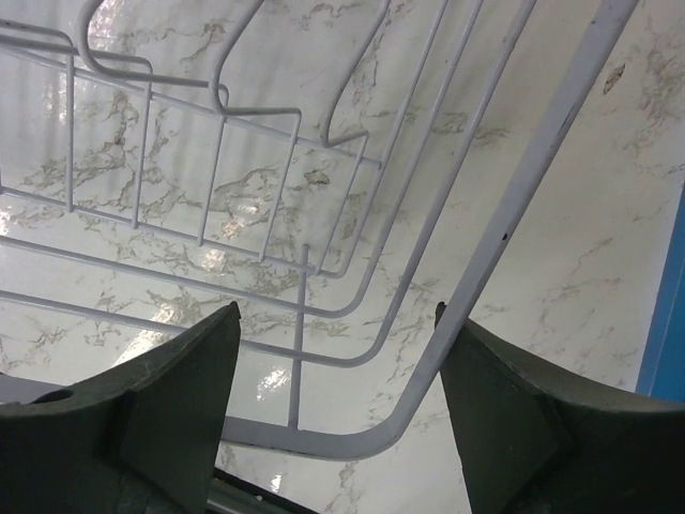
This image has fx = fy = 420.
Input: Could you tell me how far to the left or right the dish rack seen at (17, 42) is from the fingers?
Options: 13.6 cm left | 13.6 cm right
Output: 13.6 cm left
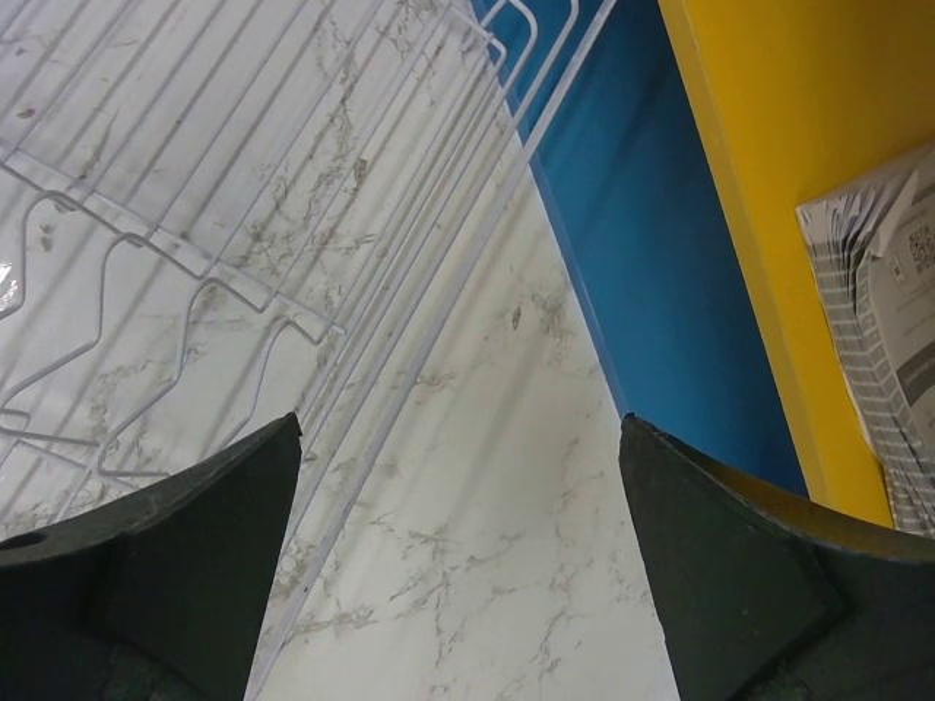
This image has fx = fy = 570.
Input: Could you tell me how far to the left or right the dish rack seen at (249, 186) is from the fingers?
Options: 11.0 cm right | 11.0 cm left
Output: 11.0 cm left
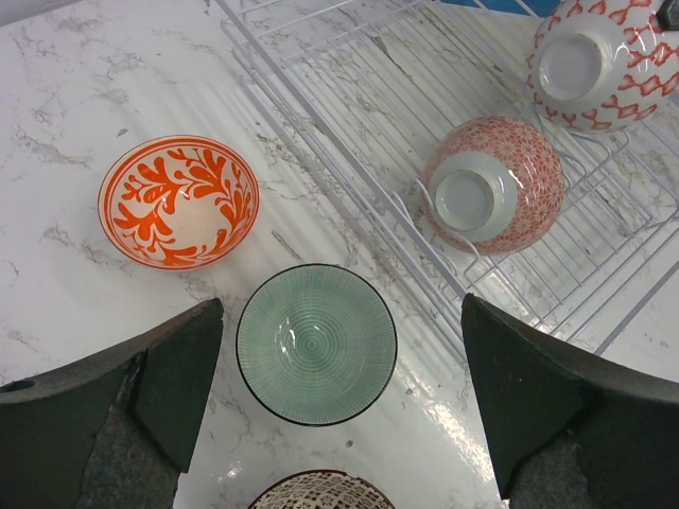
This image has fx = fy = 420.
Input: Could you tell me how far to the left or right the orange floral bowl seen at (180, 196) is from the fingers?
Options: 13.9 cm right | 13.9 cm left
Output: 13.9 cm left
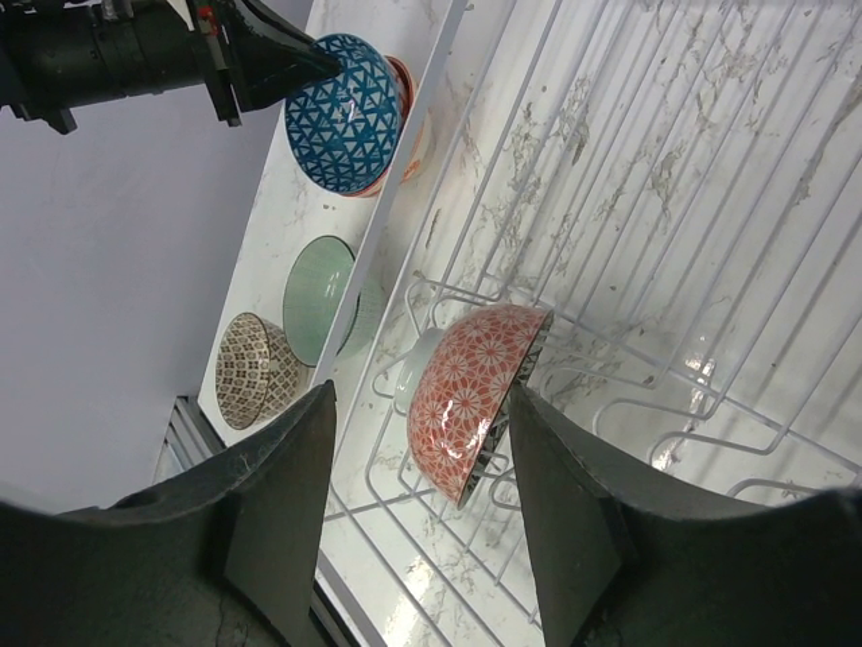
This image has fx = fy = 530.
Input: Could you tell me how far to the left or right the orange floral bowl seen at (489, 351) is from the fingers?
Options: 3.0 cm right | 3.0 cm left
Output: 3.0 cm right
